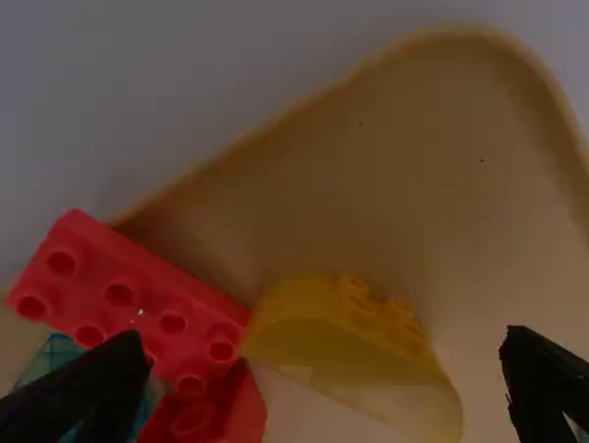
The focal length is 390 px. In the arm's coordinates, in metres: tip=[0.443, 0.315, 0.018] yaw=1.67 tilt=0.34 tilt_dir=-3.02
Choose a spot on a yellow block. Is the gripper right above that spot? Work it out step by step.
Yellow block: pixel (345, 339)
Spot straight below the gripper: (325, 341)
Error right in the picture ≈ 0.005 m
Error up in the picture ≈ 0.000 m
Picture right, in the arm's axes = (cos(yaw), sin(yaw)) = (cos(1.67), sin(1.67)) = (-0.099, 0.995)
Picture up, in the arm's axes = (-sin(yaw), cos(yaw)) = (-0.995, -0.099)
Move = error right × picture right + error up × picture up = 0.005 × (-0.099, 0.995) + 0.000 × (-0.995, -0.099) = (0.000, 0.005) m
Goal = tip + move = (0.443, 0.315) + (0.000, 0.005) = (0.443, 0.320) m
Length of the move = √(0.000² + 0.005²) = 0.005 m
Lined up (within 0.02 m)? 0.005 < 0.02, so yes
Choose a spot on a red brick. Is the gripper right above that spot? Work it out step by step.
Red brick: pixel (128, 291)
Spot straight below the gripper: (325, 341)
Error right in the picture ≈ -0.056 m
Error up in the picture ≈ 0.011 m
Picture right, in the arm's axes = (cos(yaw), sin(yaw)) = (cos(1.67), sin(1.67)) = (-0.099, 0.995)
Picture up, in the arm's axes = (-sin(yaw), cos(yaw)) = (-0.995, -0.099)
Move = error right × picture right + error up × picture up = -0.056 × (-0.099, 0.995) + 0.011 × (-0.995, -0.099) = (-0.005, -0.057) m
Goal = tip + move = (0.443, 0.315) + (-0.005, -0.057) = (0.438, 0.258) m
Length of the move = √((-0.005)² + (-0.057)²) = 0.057 m
Lined up (within 0.02 m)? 0.057 ≥ 0.02, so no
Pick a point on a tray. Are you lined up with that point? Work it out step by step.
Tray: pixel (415, 167)
Spot straight below the gripper: (325, 341)
Error right in the picture ≈ 0.028 m
Error up in the picture ≈ 0.044 m
Picture right, in the arm's axes = (cos(yaw), sin(yaw)) = (cos(1.67), sin(1.67)) = (-0.099, 0.995)
Picture up, in the arm's axes = (-sin(yaw), cos(yaw)) = (-0.995, -0.099)
Move = error right × picture right + error up × picture up = 0.028 × (-0.099, 0.995) + 0.044 × (-0.995, -0.099) = (-0.047, 0.024) m
Goal = tip + move = (0.443, 0.315) + (-0.047, 0.024) = (0.396, 0.339) m
Length of the move = √((-0.047)² + 0.024²) = 0.053 m
Lined up (within 0.02 m)? 0.053 ≥ 0.02, so no
